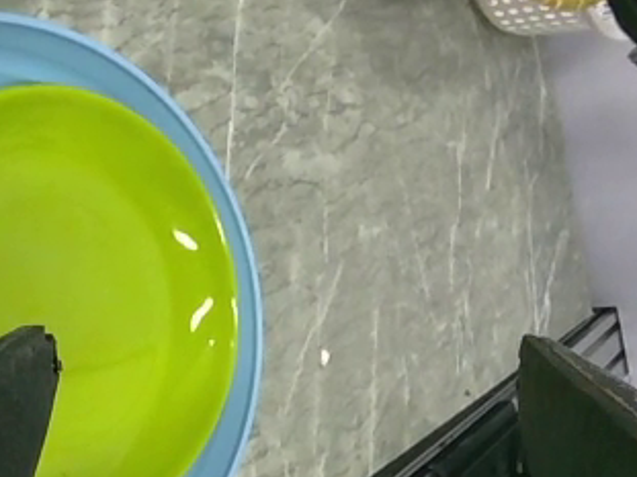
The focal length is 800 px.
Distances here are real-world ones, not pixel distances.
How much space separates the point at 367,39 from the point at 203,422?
0.27 m

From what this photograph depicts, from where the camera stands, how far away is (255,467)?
14.23 inches

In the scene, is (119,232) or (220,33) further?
(220,33)

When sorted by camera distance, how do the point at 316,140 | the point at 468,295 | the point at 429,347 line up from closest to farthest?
the point at 316,140
the point at 429,347
the point at 468,295

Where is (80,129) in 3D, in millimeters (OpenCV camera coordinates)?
(-84, -38, 285)

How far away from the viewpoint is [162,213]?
12.31 inches

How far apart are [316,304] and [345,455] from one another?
81mm

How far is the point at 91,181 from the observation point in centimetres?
29.2

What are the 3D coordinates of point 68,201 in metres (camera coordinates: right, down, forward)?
(-0.089, -0.013, 0.286)

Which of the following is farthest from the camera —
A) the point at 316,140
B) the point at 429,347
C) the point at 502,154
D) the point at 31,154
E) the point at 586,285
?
the point at 586,285

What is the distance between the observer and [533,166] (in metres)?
0.68

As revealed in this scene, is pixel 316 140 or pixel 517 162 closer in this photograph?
pixel 316 140

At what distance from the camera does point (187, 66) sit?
0.36 meters

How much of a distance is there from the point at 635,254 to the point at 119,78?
0.63 m

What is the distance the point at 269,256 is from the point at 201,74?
9.1 cm

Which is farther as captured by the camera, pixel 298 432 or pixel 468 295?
pixel 468 295

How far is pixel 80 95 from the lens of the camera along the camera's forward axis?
0.28 meters

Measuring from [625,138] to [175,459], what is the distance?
0.62m

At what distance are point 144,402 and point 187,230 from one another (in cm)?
6.9

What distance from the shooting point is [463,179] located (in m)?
0.57

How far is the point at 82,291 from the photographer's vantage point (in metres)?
0.29

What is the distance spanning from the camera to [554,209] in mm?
706

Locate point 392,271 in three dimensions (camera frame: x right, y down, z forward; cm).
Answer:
(4.4, 2.0, 47.5)
